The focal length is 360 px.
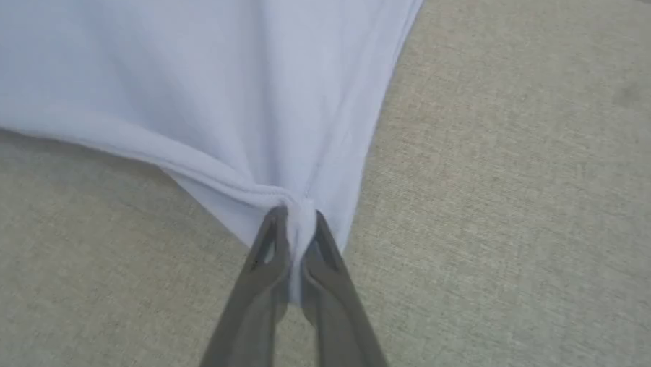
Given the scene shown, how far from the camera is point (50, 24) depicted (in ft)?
0.63

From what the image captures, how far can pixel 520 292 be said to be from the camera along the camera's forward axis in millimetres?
162

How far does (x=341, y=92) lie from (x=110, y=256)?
0.442 feet

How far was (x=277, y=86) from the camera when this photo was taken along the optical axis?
6.67 inches

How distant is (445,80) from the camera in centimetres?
20.8

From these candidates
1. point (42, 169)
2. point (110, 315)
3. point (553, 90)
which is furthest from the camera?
point (553, 90)

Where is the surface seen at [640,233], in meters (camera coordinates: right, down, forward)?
(0.146, 0.023, 0.179)

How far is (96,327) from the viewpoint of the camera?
142 mm

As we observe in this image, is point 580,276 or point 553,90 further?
point 553,90

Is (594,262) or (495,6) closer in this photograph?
(594,262)

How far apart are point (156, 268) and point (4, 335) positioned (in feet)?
0.24

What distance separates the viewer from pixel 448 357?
0.489 feet

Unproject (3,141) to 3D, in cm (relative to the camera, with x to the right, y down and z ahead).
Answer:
(-17.4, -2.3, 17.1)

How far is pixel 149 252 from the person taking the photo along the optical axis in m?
0.15

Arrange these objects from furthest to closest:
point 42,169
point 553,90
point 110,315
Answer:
point 553,90, point 42,169, point 110,315

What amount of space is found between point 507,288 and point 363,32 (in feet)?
0.48

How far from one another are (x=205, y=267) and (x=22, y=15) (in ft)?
0.65

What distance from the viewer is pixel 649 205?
18.6cm

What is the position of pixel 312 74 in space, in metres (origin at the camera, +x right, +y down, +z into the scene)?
(-0.006, -0.054, 0.178)

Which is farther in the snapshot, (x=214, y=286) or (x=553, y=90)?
(x=553, y=90)

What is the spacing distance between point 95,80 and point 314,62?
0.390ft

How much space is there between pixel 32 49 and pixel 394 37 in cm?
21.0

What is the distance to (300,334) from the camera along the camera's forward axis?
0.461 ft
